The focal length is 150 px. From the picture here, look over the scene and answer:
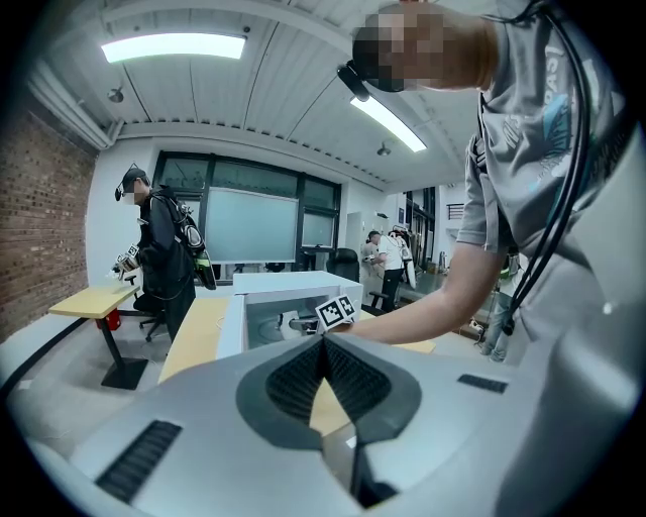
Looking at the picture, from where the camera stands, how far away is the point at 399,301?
306.7cm

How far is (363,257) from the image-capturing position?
3032 millimetres

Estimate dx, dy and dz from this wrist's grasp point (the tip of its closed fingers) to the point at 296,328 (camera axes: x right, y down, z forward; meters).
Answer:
(-0.088, 0.149, 0.300)

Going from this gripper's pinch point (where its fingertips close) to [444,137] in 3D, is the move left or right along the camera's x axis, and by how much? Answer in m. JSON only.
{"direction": "right", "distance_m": 1.681}

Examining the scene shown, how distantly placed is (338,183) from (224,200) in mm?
2432

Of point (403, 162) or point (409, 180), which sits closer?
point (403, 162)

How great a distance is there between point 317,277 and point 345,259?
1134 mm

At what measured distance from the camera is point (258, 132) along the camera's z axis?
6.374ft

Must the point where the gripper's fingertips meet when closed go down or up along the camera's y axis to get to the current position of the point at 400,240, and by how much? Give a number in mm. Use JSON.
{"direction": "up", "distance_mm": 341}

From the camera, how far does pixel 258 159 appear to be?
7.530 feet

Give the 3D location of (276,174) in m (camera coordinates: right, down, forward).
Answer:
(-0.954, -1.675, 2.731)

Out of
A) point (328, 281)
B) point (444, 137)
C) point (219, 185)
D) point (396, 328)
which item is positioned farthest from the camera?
point (219, 185)

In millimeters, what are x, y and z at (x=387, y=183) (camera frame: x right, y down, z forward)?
(1676, -1995, 3638)

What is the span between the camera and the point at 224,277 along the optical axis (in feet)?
8.161

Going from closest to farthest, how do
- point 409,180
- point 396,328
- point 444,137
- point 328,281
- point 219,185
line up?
point 396,328 < point 328,281 < point 444,137 < point 219,185 < point 409,180

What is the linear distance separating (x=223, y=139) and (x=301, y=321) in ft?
9.286

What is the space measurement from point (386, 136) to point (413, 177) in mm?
1554

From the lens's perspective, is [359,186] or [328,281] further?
[359,186]

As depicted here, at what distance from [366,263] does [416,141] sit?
7.448 ft

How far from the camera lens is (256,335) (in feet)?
1.693

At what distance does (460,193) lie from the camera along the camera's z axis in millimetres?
4847

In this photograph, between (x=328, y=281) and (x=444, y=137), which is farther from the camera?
(x=444, y=137)

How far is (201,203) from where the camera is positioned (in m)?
1.994

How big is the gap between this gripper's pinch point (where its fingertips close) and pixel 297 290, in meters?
0.365

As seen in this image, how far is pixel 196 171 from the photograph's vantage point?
1915 mm

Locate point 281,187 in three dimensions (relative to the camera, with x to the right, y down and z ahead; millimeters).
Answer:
(-863, -1429, 2839)

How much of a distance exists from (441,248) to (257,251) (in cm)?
703.3
